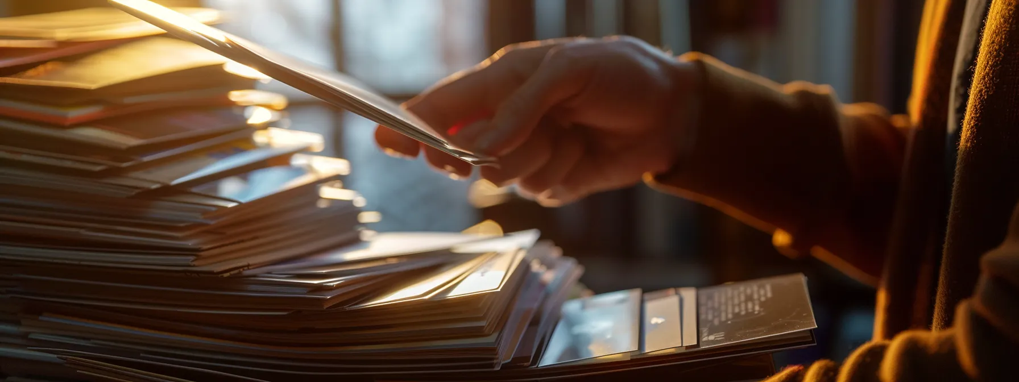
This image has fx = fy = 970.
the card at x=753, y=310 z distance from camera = 21.5 inches
